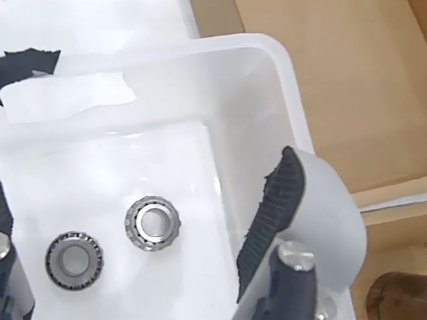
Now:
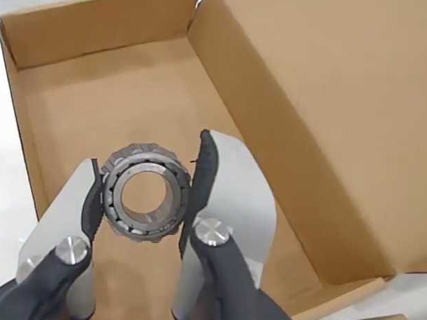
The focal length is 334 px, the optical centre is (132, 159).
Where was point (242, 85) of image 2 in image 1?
out of view
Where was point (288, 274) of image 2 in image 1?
out of view
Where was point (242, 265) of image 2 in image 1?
on the gripper
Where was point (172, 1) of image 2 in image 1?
out of view
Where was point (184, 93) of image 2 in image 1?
out of view
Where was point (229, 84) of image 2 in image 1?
out of view
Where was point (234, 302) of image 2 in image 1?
on the gripper
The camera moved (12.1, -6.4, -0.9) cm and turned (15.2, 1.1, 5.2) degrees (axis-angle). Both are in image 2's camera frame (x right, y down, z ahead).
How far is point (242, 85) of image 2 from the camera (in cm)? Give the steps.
In image 1: out of view, so can't triangulate
Depth ≈ 31.4 cm
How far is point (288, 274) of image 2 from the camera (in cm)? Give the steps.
In image 1: out of view, so can't triangulate
Depth ≈ 26.5 cm
